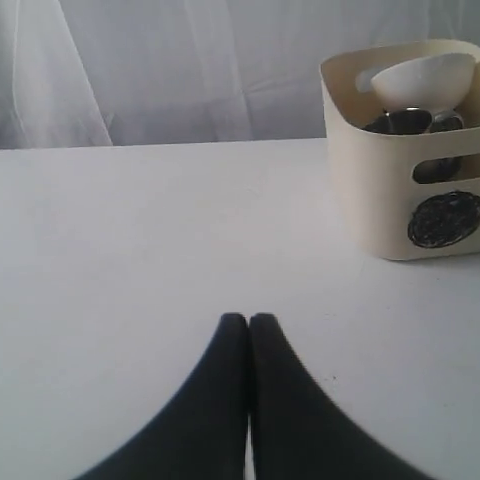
- teleop here, will the white bowl fit between the pads at 73 millimetres open?
- yes
